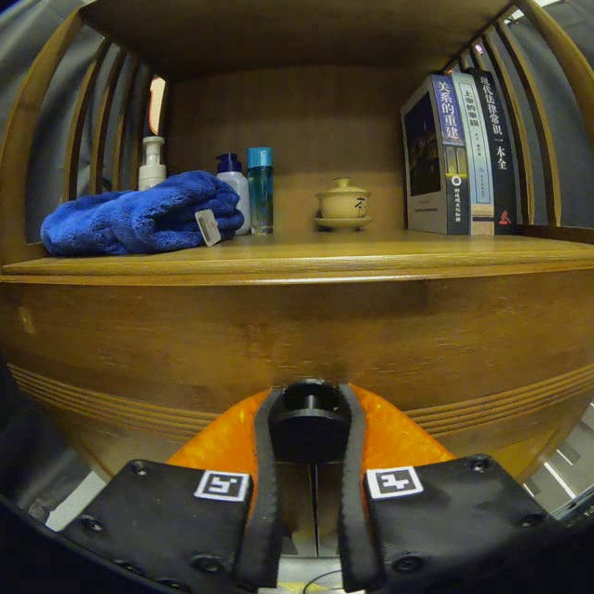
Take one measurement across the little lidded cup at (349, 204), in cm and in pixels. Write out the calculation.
True size ≈ 7.2 cm
Opposite edges: (318, 204), (367, 204)
Apparent size = 367 − 318 = 49 px
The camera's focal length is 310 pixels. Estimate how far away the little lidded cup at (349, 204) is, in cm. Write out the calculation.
Depth = focal length × true size / apparent size = 310 × 7.2 / 49 = 45.6 cm
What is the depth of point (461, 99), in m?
0.303
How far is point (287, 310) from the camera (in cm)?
17.3
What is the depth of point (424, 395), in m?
0.182
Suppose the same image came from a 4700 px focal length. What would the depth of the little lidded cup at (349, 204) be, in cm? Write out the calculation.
Depth = focal length × true size / apparent size = 4700 × 7.2 / 49 = 690.6 cm
